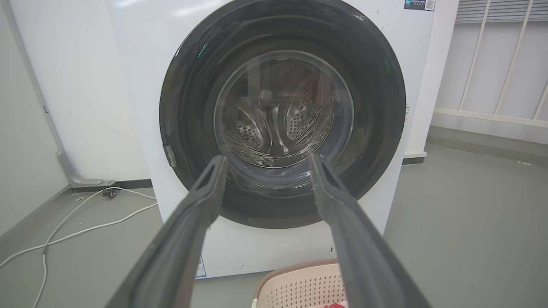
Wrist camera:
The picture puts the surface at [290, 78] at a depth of 449 millimetres.
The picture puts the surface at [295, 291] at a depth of 526 millimetres.
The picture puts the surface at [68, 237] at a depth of 812 millimetres.
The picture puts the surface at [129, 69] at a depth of 381 millimetres.
